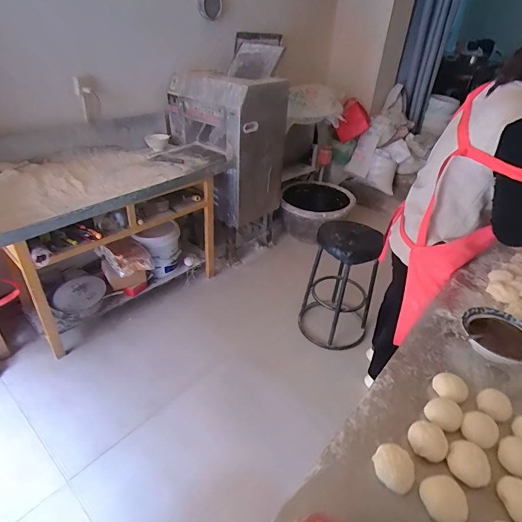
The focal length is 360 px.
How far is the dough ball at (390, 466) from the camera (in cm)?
61.5
